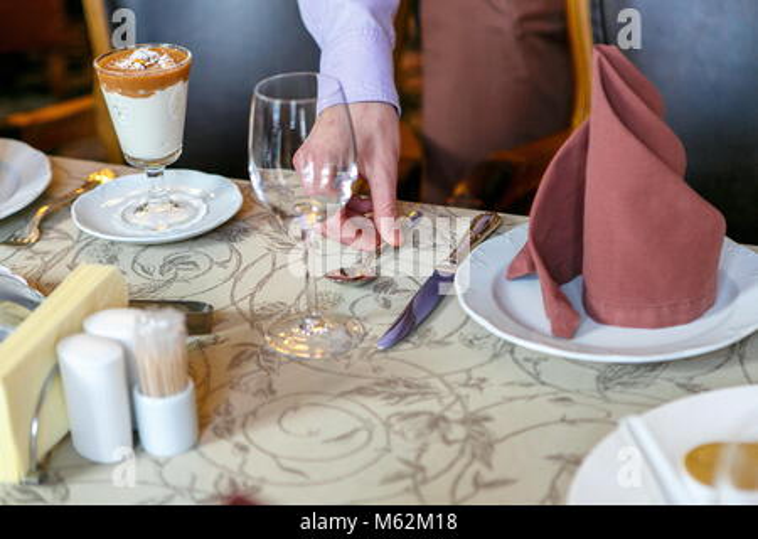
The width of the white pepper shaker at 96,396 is 4 cm.
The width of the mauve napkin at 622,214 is 12 cm.
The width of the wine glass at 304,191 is 6 cm.
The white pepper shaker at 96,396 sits 90 cm from the camera.
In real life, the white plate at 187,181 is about 14 cm long.
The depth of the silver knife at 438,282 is 111 cm.
